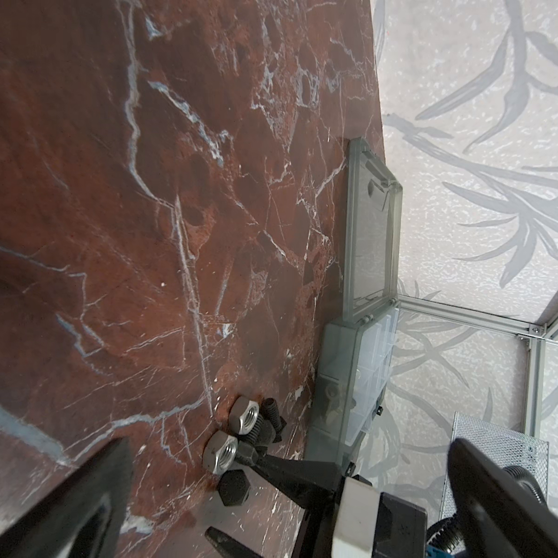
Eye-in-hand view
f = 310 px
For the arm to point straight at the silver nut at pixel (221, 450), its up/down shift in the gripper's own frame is 110 mm down.
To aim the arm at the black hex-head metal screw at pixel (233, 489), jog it 43 mm left and 152 mm down.
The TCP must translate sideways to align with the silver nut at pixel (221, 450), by 48 mm left.
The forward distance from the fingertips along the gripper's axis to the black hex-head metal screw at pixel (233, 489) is 84 mm.
